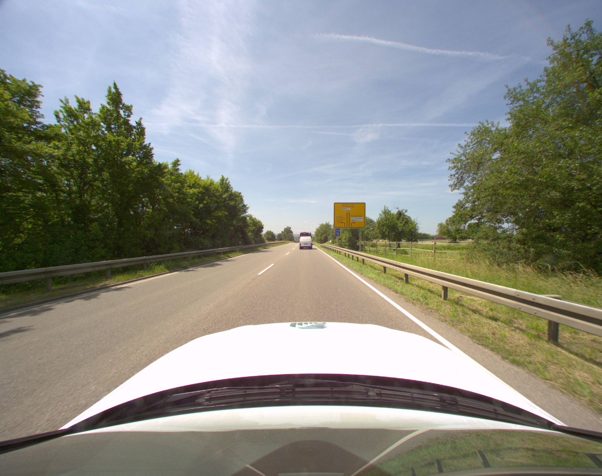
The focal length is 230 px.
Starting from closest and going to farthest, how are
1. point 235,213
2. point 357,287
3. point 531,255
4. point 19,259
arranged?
1. point 357,287
2. point 19,259
3. point 531,255
4. point 235,213

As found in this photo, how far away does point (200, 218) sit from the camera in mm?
25637

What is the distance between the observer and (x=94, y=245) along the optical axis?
11095mm

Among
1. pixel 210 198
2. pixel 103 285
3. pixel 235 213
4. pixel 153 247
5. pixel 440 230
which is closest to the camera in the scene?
pixel 103 285

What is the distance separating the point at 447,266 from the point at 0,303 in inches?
549

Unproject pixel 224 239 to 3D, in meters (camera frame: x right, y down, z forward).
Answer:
(-9.52, 0.38, 26.39)

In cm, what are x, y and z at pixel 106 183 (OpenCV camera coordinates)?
(-1218, -324, 1380)

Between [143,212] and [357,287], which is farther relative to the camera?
[143,212]

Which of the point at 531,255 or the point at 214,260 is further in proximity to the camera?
the point at 214,260

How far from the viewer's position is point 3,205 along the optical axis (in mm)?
8789

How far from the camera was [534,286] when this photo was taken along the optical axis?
5.40 meters

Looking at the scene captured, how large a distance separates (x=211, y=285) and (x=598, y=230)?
36.7 feet

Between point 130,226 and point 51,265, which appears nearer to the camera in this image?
point 51,265

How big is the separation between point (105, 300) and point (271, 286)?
437 centimetres

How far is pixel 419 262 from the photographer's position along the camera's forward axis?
29.7 feet

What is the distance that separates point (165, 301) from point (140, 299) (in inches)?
32.9

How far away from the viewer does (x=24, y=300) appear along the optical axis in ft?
19.3

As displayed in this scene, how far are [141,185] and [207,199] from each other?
719cm

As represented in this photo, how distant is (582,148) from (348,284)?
7010 mm

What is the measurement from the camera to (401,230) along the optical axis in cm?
2928

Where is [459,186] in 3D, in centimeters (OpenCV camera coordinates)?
(577, -185, 844)

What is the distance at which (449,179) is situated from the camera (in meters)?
8.70

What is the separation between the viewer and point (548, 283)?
17.6ft
